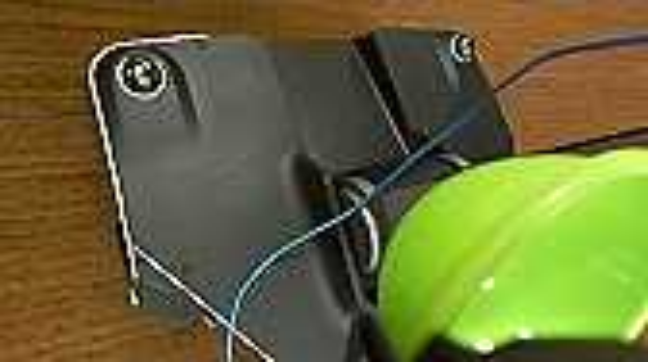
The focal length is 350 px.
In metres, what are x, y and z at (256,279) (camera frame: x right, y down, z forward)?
(-0.078, 0.114, 0.406)

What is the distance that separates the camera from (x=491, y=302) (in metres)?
0.157

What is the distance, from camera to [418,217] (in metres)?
0.132

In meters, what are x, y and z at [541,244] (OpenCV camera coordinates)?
(0.093, 0.027, 0.149)

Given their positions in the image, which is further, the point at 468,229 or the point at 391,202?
the point at 391,202

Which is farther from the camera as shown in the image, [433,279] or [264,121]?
[264,121]

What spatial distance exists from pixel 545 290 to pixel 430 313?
8.0 cm

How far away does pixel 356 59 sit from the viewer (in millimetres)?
617

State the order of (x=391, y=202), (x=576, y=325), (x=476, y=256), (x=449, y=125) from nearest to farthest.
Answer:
1. (x=476, y=256)
2. (x=576, y=325)
3. (x=391, y=202)
4. (x=449, y=125)

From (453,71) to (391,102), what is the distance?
6.01 inches

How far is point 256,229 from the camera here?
42.4cm

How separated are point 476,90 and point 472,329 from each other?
0.594 metres

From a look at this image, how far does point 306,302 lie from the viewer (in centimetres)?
41.9

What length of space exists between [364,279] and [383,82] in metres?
0.340

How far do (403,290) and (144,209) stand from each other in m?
0.353

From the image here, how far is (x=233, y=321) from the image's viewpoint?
37.7 centimetres

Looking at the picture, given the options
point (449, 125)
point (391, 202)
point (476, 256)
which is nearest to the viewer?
point (476, 256)

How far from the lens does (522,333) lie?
15.4 cm

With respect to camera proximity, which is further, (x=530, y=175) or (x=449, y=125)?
(x=449, y=125)

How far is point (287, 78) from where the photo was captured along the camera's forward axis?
54.8 cm

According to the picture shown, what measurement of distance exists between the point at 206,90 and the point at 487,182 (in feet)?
1.352

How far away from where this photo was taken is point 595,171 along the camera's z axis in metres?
0.100

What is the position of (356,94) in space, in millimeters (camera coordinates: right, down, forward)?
(55, -146, 588)
